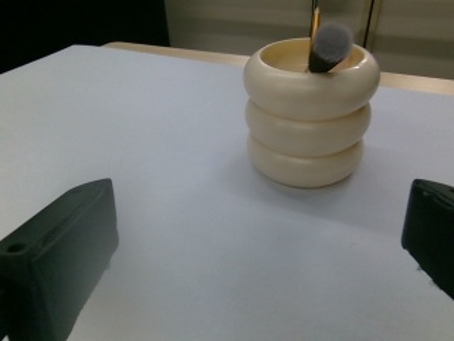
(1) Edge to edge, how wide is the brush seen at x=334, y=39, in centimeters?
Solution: 2.3
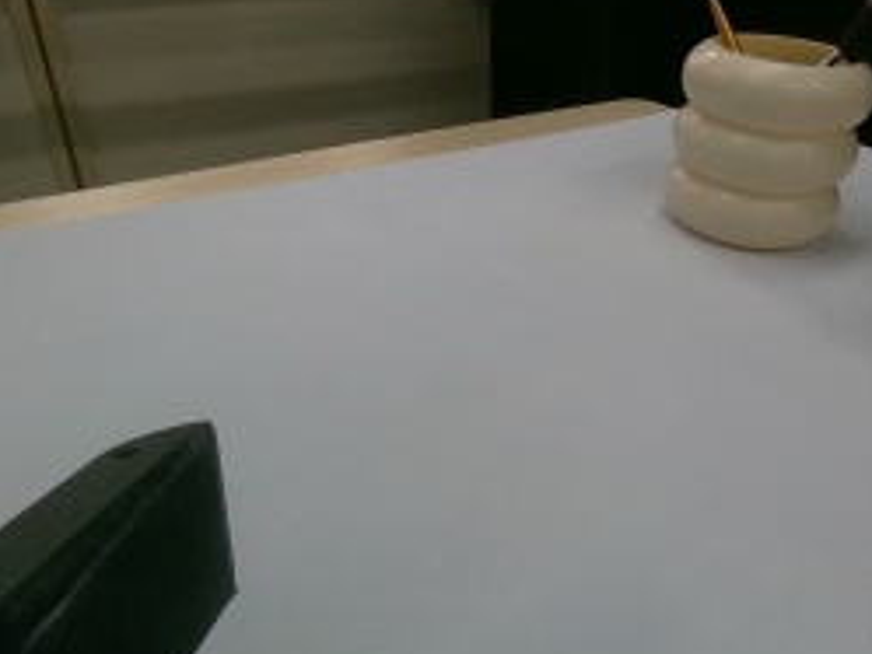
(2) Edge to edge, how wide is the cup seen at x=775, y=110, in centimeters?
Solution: 9.5
